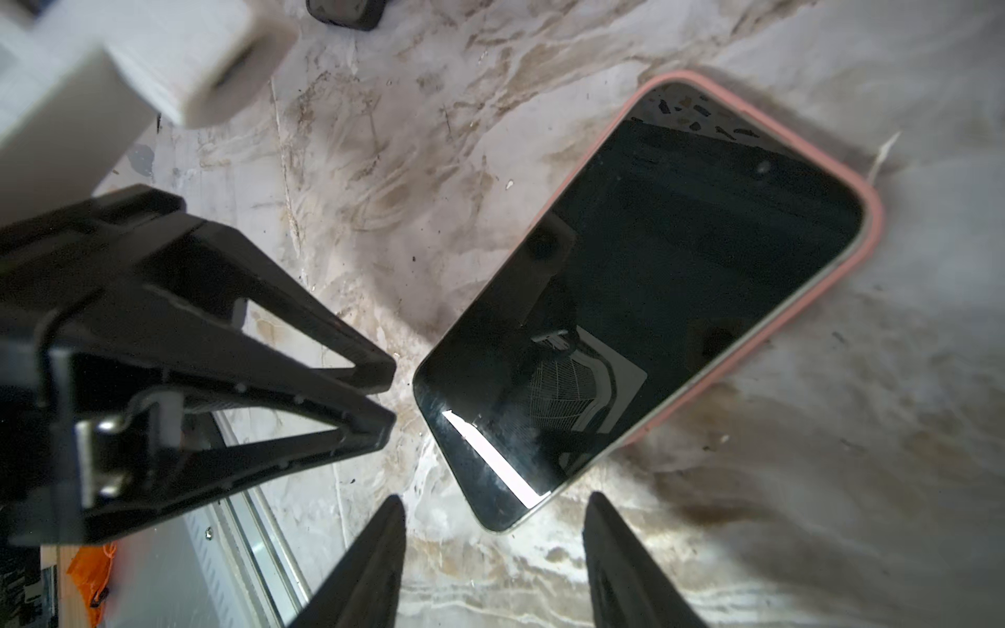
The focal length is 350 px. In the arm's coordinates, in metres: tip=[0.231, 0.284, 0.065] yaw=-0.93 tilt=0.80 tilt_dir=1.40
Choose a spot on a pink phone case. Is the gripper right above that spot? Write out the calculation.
Pink phone case: at (814, 155)
Where the gripper would land: (545, 476)
Error right in the image ≈ 0.075 m
Error up in the image ≈ 0.087 m
Image right, in the arm's axes = (cos(yaw), sin(yaw)) = (cos(-0.93), sin(-0.93)) = (0.598, -0.802)
Image up, in the arm's axes = (-sin(yaw), cos(yaw)) = (0.802, 0.598)
Move = error right × image right + error up × image up = 0.075 × (0.598, -0.802) + 0.087 × (0.802, 0.598) = (0.115, -0.008) m
Goal = tip + move = (0.231, 0.284) + (0.115, -0.008) = (0.346, 0.276) m
Length of the move = √(0.115² + (-0.008)²) = 0.115 m
Lined up (within 0.02 m)? 0.115 ≥ 0.02, so no
